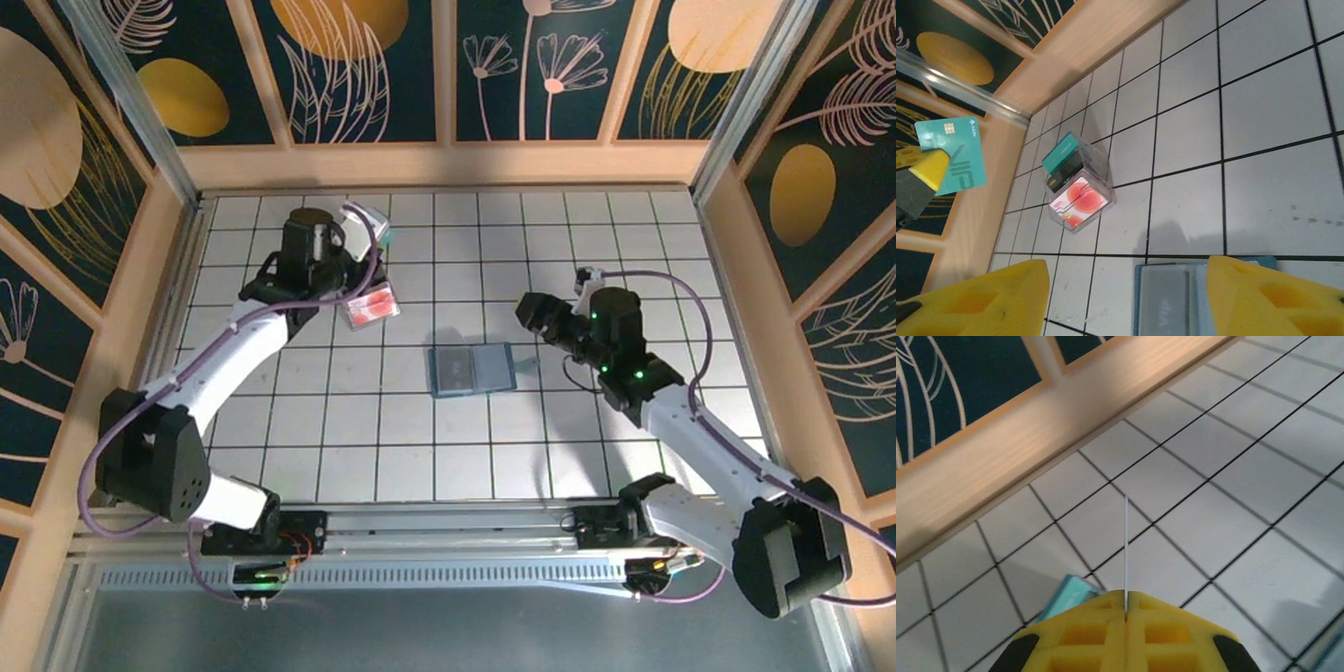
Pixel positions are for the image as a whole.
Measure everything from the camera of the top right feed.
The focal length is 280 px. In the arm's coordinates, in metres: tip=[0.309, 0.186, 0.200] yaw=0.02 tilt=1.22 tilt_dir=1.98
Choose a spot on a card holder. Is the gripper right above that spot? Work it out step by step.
Card holder: pixel (1176, 302)
Spot straight below the gripper: (1309, 314)
Gap right in the picture ≈ -0.108 m
Gap up in the picture ≈ 0.018 m
Picture right, in the arm's axes = (cos(yaw), sin(yaw)) = (cos(0.02), sin(0.02)) = (1.000, 0.020)
Picture up, in the arm's axes = (-sin(yaw), cos(yaw)) = (-0.020, 1.000)
Move = gap right × picture right + gap up × picture up = -0.108 × (1.000, 0.020) + 0.018 × (-0.020, 1.000) = (-0.108, 0.016) m
New position = tip + move = (0.309, 0.186) + (-0.108, 0.016) = (0.201, 0.202) m
Distance to move = √((-0.108)² + 0.016²) = 0.109 m
Lined up (within 0.02 m)? 0.109 ≥ 0.02, so no
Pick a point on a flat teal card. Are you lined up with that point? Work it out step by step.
Flat teal card: pixel (955, 162)
Spot straight below the gripper: (1309, 314)
Gap right in the picture ≈ -0.219 m
Gap up in the picture ≈ 0.145 m
Picture right, in the arm's axes = (cos(yaw), sin(yaw)) = (cos(0.02), sin(0.02)) = (1.000, 0.020)
Picture up, in the arm's axes = (-sin(yaw), cos(yaw)) = (-0.020, 1.000)
Move = gap right × picture right + gap up × picture up = -0.219 × (1.000, 0.020) + 0.145 × (-0.020, 1.000) = (-0.222, 0.141) m
New position = tip + move = (0.309, 0.186) + (-0.222, 0.141) = (0.087, 0.327) m
Distance to move = √((-0.222)² + 0.141²) = 0.263 m
Lined up (within 0.02 m)? 0.263 ≥ 0.02, so no
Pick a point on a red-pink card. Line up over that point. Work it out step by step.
Red-pink card: pixel (1079, 199)
Spot straight below the gripper: (1309, 314)
Gap right in the picture ≈ -0.240 m
Gap up in the picture ≈ 0.172 m
Picture right, in the arm's axes = (cos(yaw), sin(yaw)) = (cos(0.02), sin(0.02)) = (1.000, 0.020)
Picture up, in the arm's axes = (-sin(yaw), cos(yaw)) = (-0.020, 1.000)
Move = gap right × picture right + gap up × picture up = -0.240 × (1.000, 0.020) + 0.172 × (-0.020, 1.000) = (-0.243, 0.167) m
New position = tip + move = (0.309, 0.186) + (-0.243, 0.167) = (0.066, 0.353) m
Distance to move = √((-0.243)² + 0.167²) = 0.295 m
Lined up before moving (within 0.02 m)? 0.295 ≥ 0.02, so no
